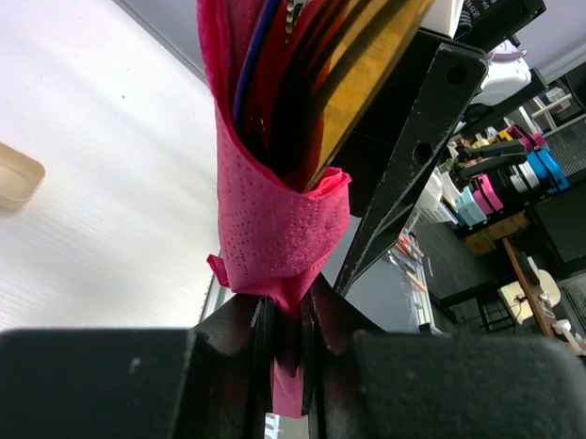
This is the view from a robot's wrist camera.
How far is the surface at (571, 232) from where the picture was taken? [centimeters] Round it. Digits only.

429

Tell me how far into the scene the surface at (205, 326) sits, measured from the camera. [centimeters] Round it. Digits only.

8

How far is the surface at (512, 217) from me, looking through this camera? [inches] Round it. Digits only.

187

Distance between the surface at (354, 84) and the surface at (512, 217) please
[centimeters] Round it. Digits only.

545

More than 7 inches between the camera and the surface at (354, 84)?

no

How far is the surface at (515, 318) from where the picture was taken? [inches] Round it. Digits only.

131

